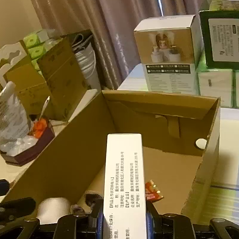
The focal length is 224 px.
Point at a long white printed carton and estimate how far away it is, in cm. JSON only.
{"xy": [124, 199], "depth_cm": 12.5}
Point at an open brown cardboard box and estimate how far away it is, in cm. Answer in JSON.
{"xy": [209, 137], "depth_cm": 24.5}
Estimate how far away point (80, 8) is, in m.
1.41
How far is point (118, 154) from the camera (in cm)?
14.6
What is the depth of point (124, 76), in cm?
171.9
